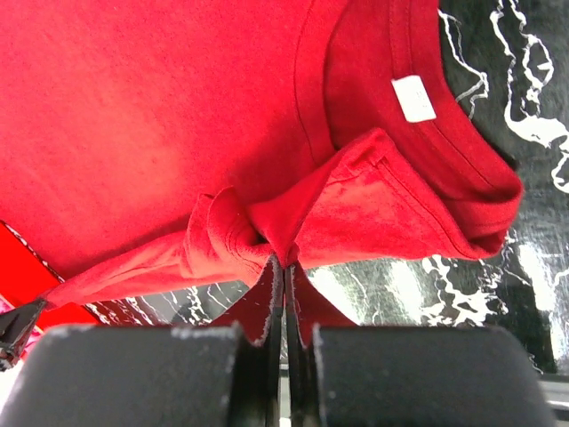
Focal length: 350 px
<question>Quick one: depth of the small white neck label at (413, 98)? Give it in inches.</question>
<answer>8.1in</answer>
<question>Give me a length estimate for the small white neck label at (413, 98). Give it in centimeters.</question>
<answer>2.8cm</answer>
